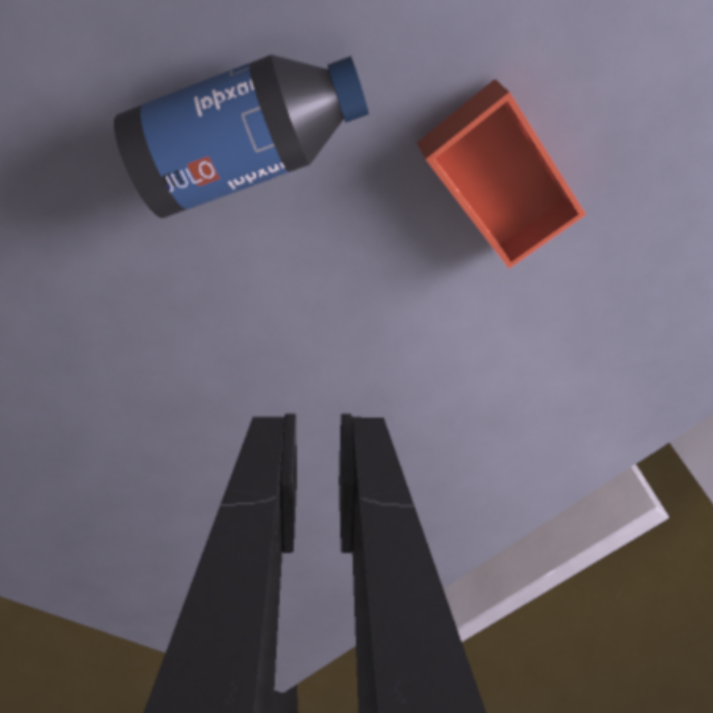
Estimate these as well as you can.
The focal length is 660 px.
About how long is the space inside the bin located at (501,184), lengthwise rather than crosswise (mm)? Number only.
89
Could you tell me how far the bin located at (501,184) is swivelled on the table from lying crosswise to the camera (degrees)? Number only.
52
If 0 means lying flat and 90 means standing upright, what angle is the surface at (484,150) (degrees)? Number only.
0
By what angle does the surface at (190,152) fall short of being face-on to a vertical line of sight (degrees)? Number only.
13
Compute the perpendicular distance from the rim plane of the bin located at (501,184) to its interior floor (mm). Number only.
24
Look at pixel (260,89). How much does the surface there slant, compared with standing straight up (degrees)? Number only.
43
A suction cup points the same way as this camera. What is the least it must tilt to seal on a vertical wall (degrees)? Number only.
53
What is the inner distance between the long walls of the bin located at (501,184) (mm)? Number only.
49
